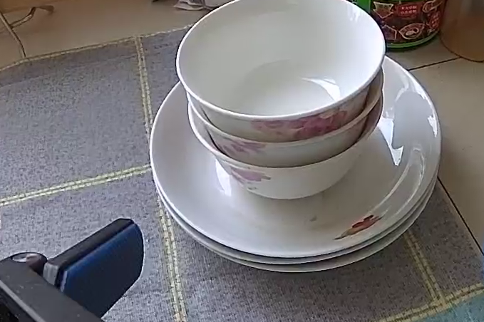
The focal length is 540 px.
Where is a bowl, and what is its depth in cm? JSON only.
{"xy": [271, 68], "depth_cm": 31.3}
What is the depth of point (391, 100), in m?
0.34
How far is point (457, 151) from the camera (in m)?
0.35
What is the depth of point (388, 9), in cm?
41.3
